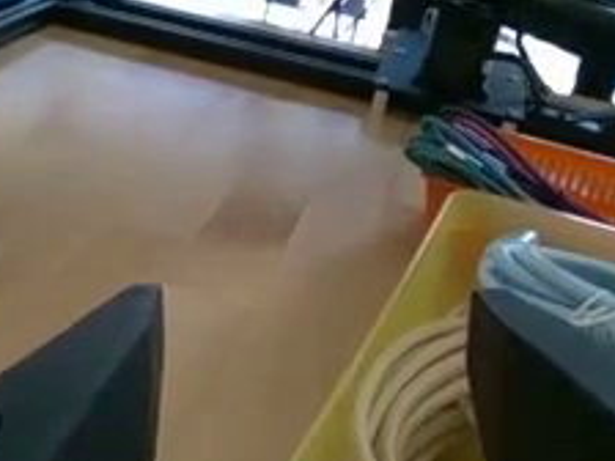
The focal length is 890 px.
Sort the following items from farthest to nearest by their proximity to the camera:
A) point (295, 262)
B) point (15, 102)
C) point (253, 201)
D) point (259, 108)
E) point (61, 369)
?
1. point (259, 108)
2. point (15, 102)
3. point (253, 201)
4. point (295, 262)
5. point (61, 369)

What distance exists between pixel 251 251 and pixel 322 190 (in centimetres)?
10.5

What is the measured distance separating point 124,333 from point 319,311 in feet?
1.234

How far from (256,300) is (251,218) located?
0.301ft

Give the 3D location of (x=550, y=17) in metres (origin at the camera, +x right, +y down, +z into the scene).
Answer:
(0.268, -0.238, 1.001)

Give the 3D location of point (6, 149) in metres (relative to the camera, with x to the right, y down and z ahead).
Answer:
(-0.192, -0.051, 0.550)

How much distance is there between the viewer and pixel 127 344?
8.6 centimetres

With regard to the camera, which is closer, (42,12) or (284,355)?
(284,355)

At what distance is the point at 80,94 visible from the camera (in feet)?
2.157

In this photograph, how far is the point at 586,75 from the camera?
3.298 ft

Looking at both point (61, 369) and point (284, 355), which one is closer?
point (61, 369)

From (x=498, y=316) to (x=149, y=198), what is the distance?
17.73 inches

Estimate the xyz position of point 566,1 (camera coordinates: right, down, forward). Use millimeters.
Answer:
(283, -253, 990)

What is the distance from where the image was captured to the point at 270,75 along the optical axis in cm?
78.7

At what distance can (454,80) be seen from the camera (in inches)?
29.52

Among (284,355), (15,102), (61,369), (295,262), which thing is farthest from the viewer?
(15,102)

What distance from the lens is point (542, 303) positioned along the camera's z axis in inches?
12.83

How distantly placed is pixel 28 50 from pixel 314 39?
27.6cm

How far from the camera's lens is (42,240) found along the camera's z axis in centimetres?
46.6

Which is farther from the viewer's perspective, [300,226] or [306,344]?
[300,226]

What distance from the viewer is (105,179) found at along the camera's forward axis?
0.544 metres

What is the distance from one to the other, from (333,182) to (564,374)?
529 mm

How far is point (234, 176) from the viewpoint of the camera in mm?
587
